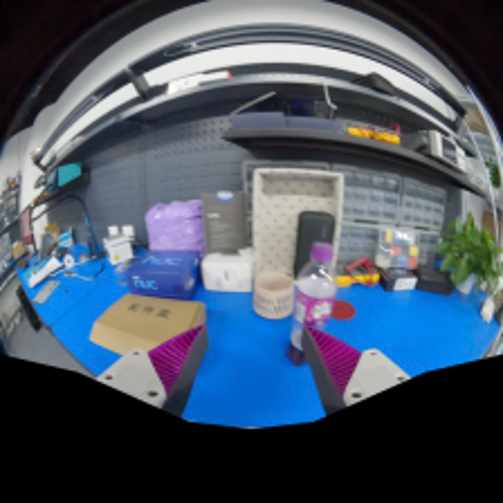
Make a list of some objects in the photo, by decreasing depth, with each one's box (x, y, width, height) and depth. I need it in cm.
white box: [103, 236, 29, 29]; 76.9 cm
purple plastic bag: [146, 200, 58, 56]; 62.5 cm
dark gray box: [202, 191, 45, 63]; 61.9 cm
white box: [202, 249, 52, 43]; 57.7 cm
black speaker: [294, 211, 41, 65]; 54.3 cm
black box: [377, 267, 41, 25]; 51.7 cm
blue NUC box: [126, 252, 74, 49]; 47.9 cm
red round coaster: [332, 301, 23, 20]; 47.7 cm
tape roll: [254, 272, 40, 47]; 43.2 cm
brown cardboard box: [90, 294, 117, 61]; 34.0 cm
plastic bottle: [287, 243, 50, 123]; 26.2 cm

